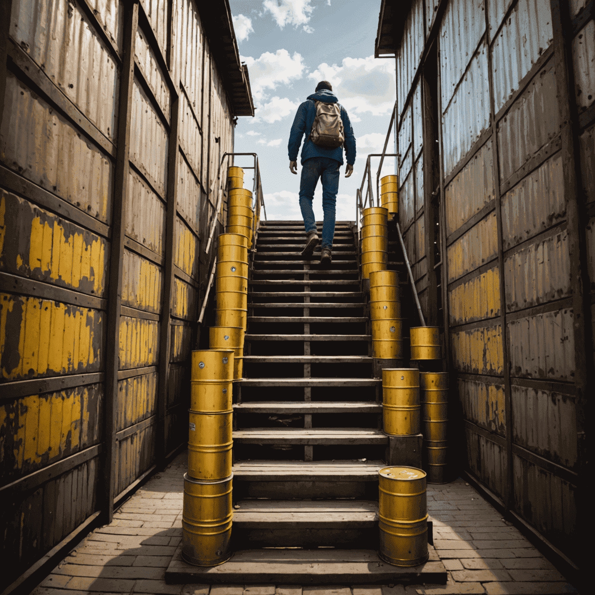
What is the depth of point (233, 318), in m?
4.66
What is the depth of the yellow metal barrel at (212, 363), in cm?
281.4
